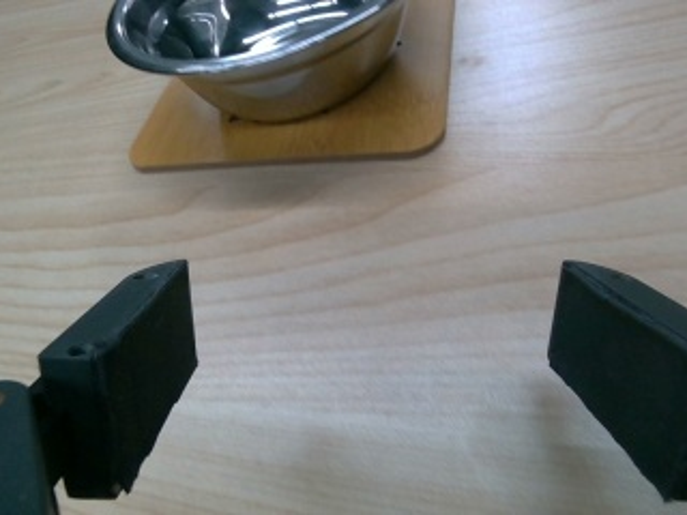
If I drew a straight line from the mat at (385, 119) to the surface at (370, 303), how long would it be? I need it in centimetres. -> ~7.9cm
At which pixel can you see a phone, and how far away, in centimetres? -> not found
Measure the straight-line distance from the surface at (144, 488) to the surface at (140, 166). I need it in centimetres. -> ~13.5cm
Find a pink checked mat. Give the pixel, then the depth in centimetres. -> no pink checked mat in view
